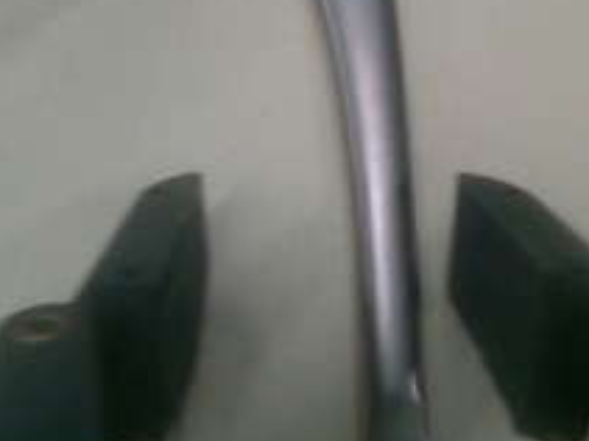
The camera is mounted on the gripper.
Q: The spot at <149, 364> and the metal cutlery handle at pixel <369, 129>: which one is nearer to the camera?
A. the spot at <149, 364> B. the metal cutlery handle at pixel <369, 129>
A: A.
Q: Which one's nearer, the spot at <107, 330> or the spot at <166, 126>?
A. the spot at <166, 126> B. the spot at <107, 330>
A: B.
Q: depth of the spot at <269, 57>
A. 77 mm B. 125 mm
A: B.
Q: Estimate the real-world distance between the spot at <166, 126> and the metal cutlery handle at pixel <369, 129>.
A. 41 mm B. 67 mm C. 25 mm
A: A.
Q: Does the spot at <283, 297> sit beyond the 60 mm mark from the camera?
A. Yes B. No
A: A.
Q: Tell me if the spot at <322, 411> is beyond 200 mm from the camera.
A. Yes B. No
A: B.
